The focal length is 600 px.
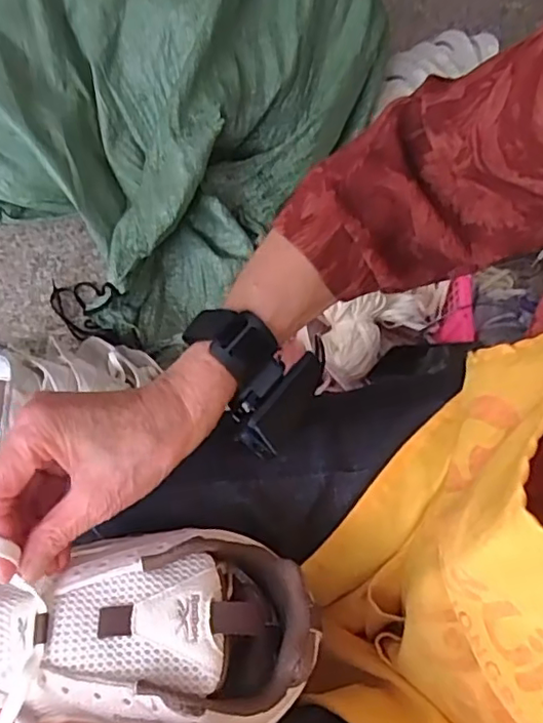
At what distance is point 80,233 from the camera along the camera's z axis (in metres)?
0.97

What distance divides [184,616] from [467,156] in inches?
11.28

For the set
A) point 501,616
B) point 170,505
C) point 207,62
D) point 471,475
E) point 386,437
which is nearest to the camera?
point 501,616

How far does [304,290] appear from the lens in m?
0.37

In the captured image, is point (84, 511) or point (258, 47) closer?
point (84, 511)

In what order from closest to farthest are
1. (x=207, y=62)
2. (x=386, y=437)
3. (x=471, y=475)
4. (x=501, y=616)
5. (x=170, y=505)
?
(x=501, y=616), (x=471, y=475), (x=170, y=505), (x=386, y=437), (x=207, y=62)

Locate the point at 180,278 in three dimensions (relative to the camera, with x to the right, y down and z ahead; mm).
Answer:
(-142, -125, 904)

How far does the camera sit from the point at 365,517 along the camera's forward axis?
1.325 feet

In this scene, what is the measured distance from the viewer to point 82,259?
0.96 metres

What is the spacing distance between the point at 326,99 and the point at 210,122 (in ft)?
0.61

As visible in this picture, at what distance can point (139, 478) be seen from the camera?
0.32m

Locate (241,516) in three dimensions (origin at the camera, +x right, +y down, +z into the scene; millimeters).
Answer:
(-21, 99, 383)

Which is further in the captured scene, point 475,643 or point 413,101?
point 413,101

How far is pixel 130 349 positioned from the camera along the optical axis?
0.84 m

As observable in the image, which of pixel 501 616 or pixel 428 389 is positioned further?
pixel 428 389

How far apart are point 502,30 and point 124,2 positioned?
0.76m

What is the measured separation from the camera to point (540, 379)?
0.30m

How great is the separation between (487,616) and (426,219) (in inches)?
8.65

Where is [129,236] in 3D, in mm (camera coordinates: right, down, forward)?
(-206, -178, 847)

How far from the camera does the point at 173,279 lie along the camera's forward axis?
2.988ft

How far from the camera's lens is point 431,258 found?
0.40m

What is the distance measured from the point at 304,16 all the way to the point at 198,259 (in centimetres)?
35.0

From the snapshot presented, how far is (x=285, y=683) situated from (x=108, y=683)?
0.297 ft
